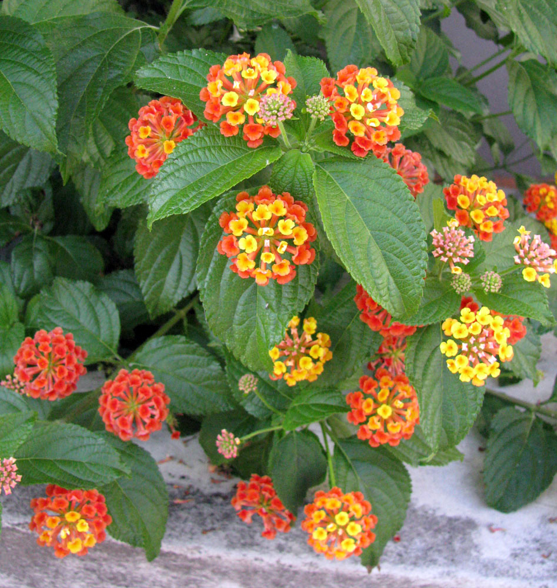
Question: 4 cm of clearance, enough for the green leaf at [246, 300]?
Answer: no

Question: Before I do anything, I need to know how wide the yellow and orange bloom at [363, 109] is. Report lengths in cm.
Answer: ~3.7 cm

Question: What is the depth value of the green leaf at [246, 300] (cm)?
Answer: ~35.3 cm

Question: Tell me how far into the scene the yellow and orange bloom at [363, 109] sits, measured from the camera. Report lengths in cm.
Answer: ~32.1 cm

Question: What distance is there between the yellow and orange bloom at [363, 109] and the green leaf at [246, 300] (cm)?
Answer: ~9.1 cm

